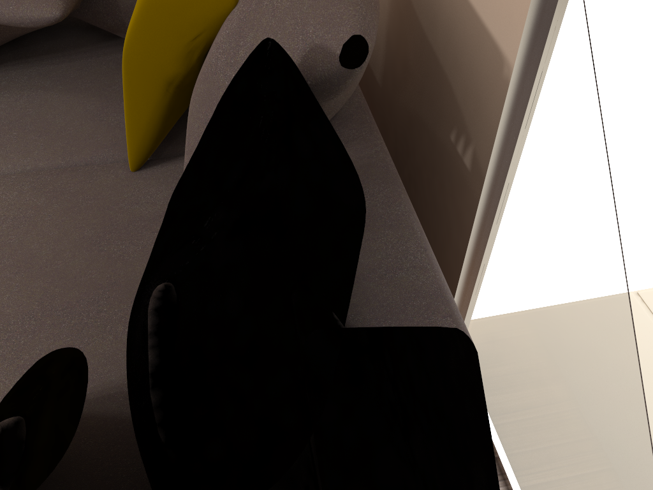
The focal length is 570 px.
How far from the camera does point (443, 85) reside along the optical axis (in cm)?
138

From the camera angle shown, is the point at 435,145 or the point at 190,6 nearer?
the point at 190,6

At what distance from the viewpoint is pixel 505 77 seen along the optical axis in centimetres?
106

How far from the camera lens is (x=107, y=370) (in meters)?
1.04

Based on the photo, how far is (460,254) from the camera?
1439 mm

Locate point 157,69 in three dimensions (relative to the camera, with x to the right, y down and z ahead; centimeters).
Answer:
(-39, -41, 132)

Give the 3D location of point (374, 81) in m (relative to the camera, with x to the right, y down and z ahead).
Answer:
(0.17, -0.58, 2.02)

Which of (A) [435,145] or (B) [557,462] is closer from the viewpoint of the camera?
(B) [557,462]

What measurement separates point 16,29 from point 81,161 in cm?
41

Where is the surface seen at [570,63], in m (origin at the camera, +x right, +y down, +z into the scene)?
(0.40, -0.30, 0.92)

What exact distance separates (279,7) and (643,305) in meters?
1.50

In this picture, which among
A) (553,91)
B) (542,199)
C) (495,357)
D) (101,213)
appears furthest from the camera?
(495,357)

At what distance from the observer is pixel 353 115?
125 centimetres

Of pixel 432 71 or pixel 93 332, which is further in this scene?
pixel 432 71

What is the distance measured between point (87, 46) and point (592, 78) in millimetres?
1560

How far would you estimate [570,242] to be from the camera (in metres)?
1.00

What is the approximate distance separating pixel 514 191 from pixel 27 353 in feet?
3.30

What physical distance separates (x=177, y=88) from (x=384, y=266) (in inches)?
28.7

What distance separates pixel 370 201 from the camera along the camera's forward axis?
1059mm

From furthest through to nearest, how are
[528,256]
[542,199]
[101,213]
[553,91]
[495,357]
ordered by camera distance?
[495,357]
[101,213]
[528,256]
[542,199]
[553,91]

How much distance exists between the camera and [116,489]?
2.97 ft

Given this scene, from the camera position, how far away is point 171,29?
1.27 meters

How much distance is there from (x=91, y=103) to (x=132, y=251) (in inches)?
24.1
